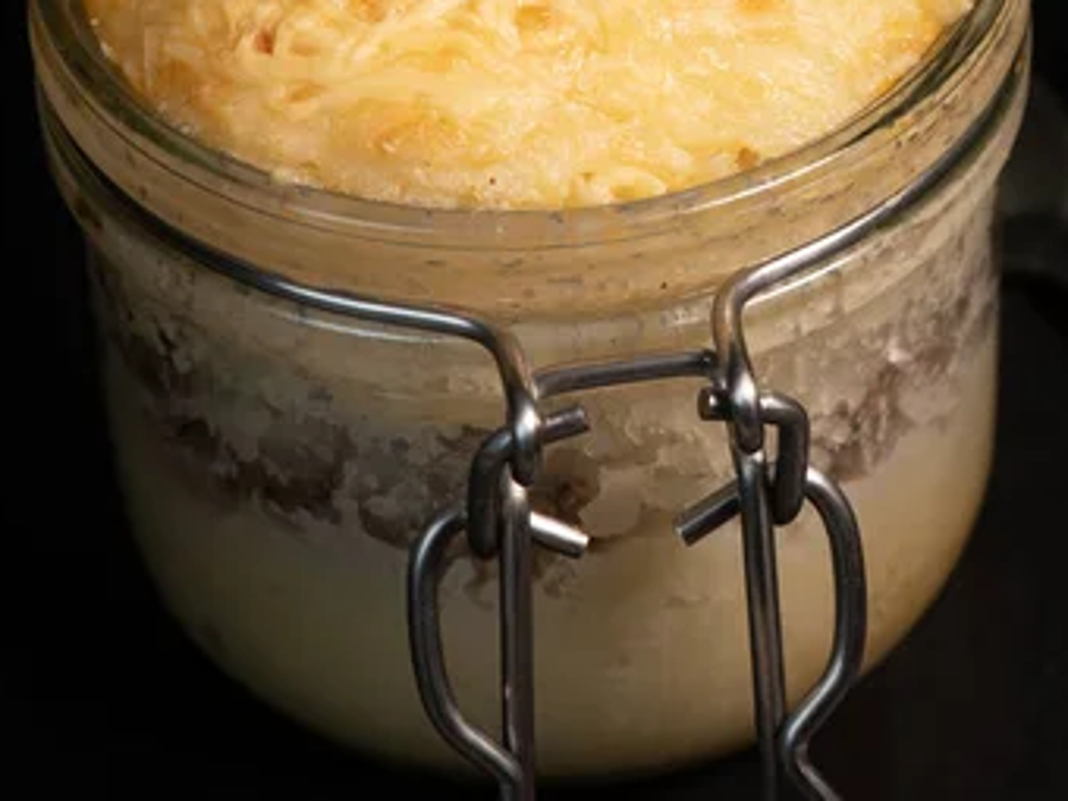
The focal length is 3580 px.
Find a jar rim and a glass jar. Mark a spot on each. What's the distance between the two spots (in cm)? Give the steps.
Jar rim: at (510, 230), depth: about 32.8 cm
Glass jar: at (409, 416), depth: about 34.3 cm
Gap across the image: about 2.1 cm
Depth gap = 34.3 - 32.8 = 1.5 cm
Straight-line distance = sqrt(gap across the image^2 + depth gap^2) = sqrt(2.1^2 + 1.5^2) = 2.6 cm
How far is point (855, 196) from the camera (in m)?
0.341
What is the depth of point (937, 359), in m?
0.367
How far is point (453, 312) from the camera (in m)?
0.329
